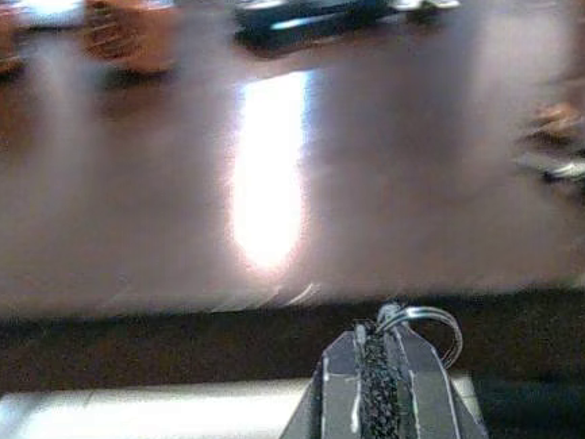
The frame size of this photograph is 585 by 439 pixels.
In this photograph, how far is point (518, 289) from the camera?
0.240 metres

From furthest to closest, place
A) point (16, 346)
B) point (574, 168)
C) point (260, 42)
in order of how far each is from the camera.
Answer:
point (260, 42), point (574, 168), point (16, 346)

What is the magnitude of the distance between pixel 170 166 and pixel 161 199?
0.044 m

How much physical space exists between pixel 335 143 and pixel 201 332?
0.601 ft

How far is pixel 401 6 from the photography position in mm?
721

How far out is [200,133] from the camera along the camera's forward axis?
40.1cm

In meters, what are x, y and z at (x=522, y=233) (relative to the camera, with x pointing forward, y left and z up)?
(0.275, -0.115, -0.007)

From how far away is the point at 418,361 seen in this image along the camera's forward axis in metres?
0.092

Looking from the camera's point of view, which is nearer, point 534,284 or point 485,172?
point 534,284

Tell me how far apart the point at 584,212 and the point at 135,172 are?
0.260 meters

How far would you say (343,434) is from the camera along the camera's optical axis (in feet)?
0.255

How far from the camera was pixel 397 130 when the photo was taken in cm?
39.1

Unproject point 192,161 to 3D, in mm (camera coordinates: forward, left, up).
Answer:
(359, 65, 37)

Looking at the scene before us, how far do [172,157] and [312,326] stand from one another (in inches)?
6.95

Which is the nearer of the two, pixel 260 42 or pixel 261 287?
pixel 261 287

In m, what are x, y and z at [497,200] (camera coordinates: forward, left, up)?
(0.301, -0.113, 0.010)

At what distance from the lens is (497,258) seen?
0.257 meters

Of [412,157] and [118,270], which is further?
[412,157]

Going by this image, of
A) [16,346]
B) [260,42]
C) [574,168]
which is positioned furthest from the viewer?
[260,42]

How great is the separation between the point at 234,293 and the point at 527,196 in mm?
174

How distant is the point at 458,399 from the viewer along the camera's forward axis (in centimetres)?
8.2

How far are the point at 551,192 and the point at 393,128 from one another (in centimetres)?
12.5

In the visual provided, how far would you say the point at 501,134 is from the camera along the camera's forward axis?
0.371 m
